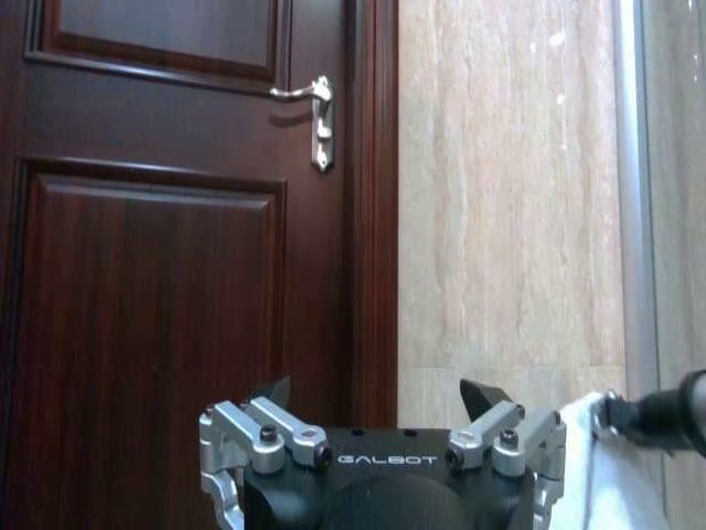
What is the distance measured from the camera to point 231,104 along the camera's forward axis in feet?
2.247

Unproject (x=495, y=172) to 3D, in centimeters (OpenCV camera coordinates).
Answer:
(26.1, -13.8, 69.0)

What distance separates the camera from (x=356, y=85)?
66.6cm

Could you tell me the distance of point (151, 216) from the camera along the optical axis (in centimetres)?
63.9

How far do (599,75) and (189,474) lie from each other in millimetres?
1010

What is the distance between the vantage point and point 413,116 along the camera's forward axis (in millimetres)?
662

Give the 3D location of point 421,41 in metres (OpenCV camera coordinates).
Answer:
(0.117, -0.323, 0.680)

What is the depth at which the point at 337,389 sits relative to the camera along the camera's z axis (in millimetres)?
682

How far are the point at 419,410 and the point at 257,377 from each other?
29.6 cm

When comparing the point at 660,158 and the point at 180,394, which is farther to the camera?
the point at 660,158

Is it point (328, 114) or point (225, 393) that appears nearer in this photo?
point (225, 393)

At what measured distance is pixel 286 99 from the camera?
27.88 inches

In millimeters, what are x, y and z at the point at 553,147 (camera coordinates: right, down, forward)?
(390, -184, 724)

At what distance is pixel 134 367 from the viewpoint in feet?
2.020

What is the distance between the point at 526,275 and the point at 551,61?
13.62 inches

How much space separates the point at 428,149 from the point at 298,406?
433mm

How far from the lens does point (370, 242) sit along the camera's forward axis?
2.004 ft

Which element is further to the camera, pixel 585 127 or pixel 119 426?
pixel 585 127

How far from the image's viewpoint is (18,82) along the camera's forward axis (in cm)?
60.6

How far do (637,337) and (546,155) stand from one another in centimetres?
32.2

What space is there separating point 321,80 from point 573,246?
1.849 ft
